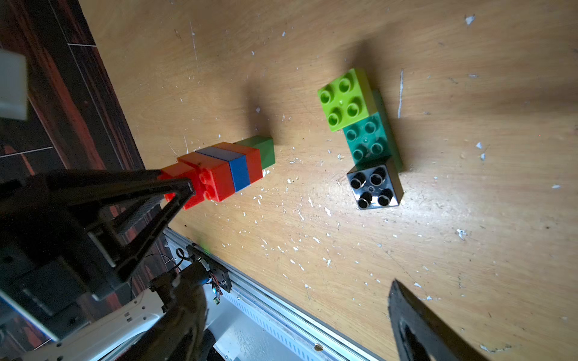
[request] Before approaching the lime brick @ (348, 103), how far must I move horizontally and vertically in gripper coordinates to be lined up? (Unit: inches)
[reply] Move 1.5 inches right and 2.7 inches up.
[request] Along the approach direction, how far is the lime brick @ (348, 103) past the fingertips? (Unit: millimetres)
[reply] Around 85 millimetres to go.
